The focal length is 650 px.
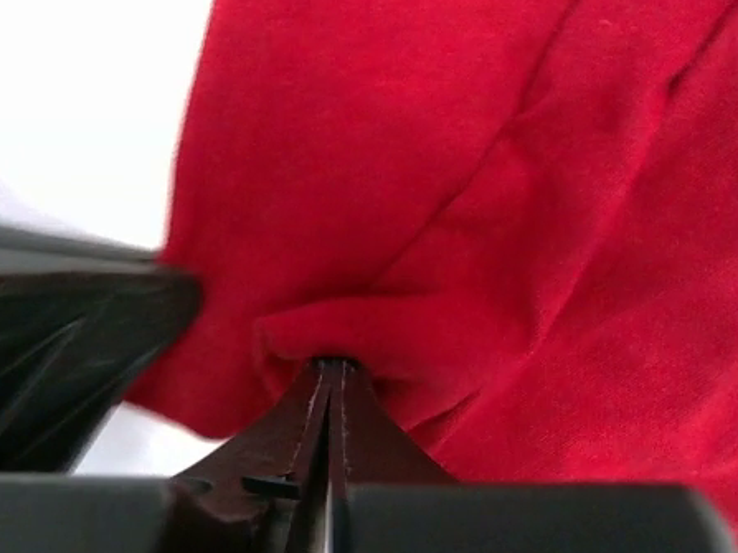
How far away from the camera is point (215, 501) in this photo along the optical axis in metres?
0.068

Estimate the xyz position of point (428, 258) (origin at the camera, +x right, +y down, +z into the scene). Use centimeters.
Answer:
(1.4, -0.4, 14.8)

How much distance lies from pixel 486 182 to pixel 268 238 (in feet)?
0.169

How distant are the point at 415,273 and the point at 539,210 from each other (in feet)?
0.100

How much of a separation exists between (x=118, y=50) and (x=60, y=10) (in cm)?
1.6

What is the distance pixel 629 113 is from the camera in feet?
0.433

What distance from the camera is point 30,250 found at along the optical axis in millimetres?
122

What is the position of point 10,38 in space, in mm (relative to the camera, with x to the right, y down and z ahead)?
(-85, -56, 153)

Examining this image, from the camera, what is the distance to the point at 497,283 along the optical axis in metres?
0.144

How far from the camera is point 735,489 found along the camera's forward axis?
15.3 cm

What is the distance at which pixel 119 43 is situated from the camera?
0.151 metres

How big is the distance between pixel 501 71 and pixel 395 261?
0.047m

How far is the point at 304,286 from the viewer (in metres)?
0.153

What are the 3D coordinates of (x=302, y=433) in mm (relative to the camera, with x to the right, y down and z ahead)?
(-10, 23, 96)

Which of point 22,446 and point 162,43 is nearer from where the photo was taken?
point 22,446

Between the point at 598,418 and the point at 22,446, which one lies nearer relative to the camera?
the point at 22,446

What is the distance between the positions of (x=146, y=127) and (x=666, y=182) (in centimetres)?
11.9

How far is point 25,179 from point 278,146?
0.068 metres

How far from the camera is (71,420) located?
0.439 feet

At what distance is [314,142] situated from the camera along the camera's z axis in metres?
0.146

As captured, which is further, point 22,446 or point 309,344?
point 309,344
